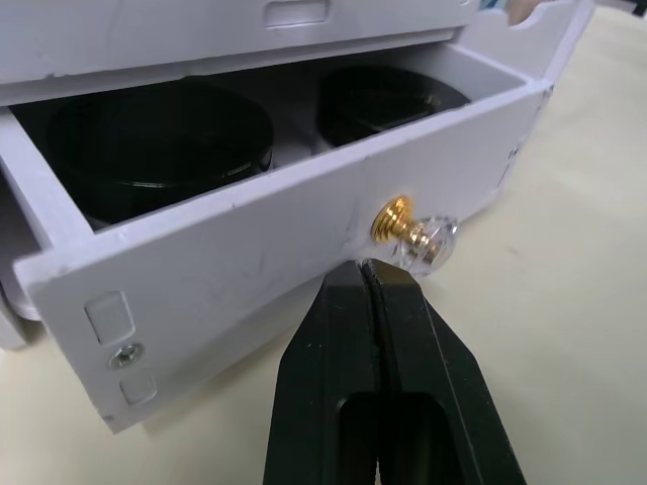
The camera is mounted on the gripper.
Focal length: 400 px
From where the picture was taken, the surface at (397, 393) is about 58 millimetres away.
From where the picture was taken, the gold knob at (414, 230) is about 92 millimetres away.
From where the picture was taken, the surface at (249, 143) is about 97 millimetres away.
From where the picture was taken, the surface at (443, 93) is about 134 millimetres away.
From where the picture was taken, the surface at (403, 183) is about 91 millimetres away.
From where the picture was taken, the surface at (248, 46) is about 88 millimetres away.
